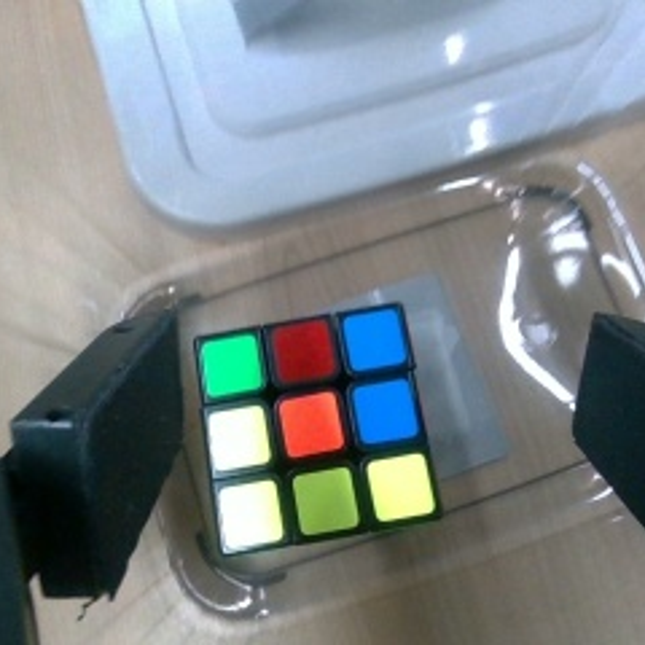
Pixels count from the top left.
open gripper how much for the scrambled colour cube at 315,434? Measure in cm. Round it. I'd put it at 6 cm.
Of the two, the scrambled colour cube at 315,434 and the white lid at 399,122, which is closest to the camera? The scrambled colour cube is the nearer one.
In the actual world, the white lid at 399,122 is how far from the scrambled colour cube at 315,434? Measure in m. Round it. About 0.14 m, straight-line.
